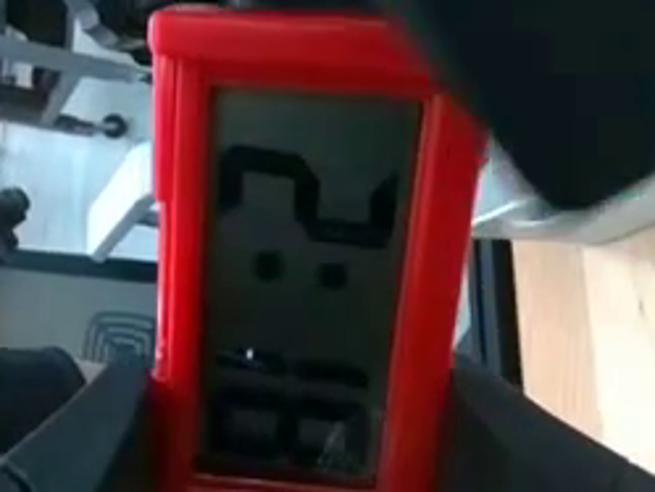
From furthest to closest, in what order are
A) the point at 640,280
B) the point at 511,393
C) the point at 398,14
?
the point at 640,280 > the point at 511,393 > the point at 398,14

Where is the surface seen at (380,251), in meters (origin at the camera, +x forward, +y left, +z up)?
(0.087, -0.005, 0.000)

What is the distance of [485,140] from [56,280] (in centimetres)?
142.4

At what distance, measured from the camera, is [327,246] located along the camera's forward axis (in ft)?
0.284

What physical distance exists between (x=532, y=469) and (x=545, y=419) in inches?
0.49

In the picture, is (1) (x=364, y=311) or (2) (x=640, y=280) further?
(2) (x=640, y=280)

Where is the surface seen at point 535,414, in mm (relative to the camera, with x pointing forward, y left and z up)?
(89, -21, -17)

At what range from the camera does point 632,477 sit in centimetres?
7.5

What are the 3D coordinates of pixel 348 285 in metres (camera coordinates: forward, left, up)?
(0.088, -0.002, -0.004)

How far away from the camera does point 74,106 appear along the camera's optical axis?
12.402 feet

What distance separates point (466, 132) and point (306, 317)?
2.4 centimetres

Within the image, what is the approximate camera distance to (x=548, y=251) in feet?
1.408

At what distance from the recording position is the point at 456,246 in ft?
0.285

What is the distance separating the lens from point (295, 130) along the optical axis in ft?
0.271

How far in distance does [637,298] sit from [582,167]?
319 mm

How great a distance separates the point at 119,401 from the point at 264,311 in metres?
0.018

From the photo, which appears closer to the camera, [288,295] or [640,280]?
[288,295]

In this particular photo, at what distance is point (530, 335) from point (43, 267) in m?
1.139

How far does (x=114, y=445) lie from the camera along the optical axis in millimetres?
76

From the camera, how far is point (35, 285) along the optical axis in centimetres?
140.7

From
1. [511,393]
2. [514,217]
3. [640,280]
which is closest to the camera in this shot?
[511,393]

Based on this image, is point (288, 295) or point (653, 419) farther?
point (653, 419)

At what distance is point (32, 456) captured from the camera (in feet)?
0.240
